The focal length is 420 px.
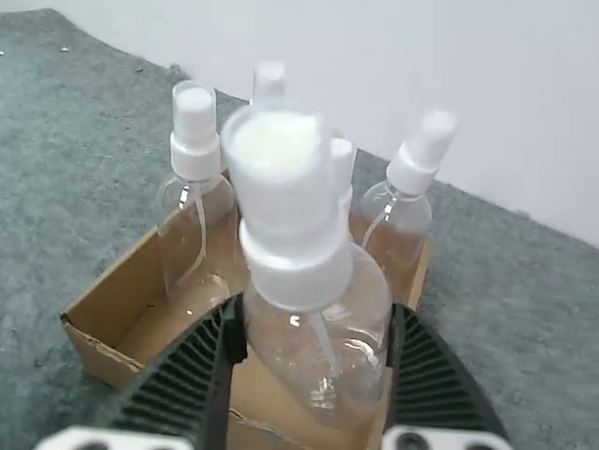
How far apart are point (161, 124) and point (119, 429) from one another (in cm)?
38.9

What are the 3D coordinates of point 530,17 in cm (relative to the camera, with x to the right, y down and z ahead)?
(16.6, -15.5, 31.6)

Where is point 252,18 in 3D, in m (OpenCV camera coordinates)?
(-0.055, -0.204, 0.416)

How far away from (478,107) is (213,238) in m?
0.26

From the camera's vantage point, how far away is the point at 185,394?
8.9 centimetres

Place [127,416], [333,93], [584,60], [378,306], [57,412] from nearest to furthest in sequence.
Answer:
[127,416] → [378,306] → [57,412] → [584,60] → [333,93]

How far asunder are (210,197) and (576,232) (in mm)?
333

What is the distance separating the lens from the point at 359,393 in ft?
0.42

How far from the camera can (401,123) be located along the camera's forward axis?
404mm

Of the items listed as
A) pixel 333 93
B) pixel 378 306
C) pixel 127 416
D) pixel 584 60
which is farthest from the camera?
pixel 333 93

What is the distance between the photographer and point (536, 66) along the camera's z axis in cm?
33.0

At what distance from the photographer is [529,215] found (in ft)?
1.29

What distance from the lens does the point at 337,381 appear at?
0.12 m

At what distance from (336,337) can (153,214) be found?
258mm

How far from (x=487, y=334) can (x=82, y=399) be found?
257mm

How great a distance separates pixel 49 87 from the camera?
440 mm

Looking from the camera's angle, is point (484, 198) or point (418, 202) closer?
point (418, 202)

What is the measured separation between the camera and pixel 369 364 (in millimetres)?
121

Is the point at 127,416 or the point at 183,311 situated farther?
the point at 183,311

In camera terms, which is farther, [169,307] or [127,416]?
[169,307]

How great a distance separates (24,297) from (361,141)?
0.32 meters

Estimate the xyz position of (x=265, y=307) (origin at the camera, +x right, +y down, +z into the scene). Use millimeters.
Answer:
(-11, 21, 110)

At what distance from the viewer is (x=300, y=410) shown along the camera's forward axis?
246mm
